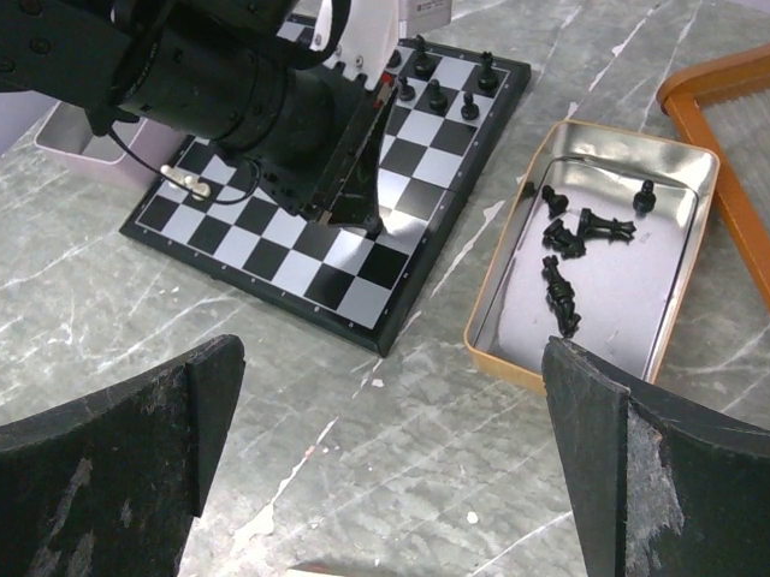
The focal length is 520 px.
> Would moving the gripper 0.1 metres in its pointing direction leave it still before the board at pixel (254, 230)?
Yep
> What's the approach-axis offset to the open metal tin at pixel (627, 317) from the fingertips?
The along-axis distance from the fingertips to the open metal tin at pixel (627, 317) works out to 0.137 metres.
> how much left or right till im lined up with the open metal tin at pixel (627, 317)
To be in line with the open metal tin at pixel (627, 317), the fingertips should slide 0.157 metres right.
> How far do the fingertips need to slide left or right to match up with the board at pixel (254, 230)?
The arm's lateral step to align the jaws with the board at pixel (254, 230) is 0.128 metres left.
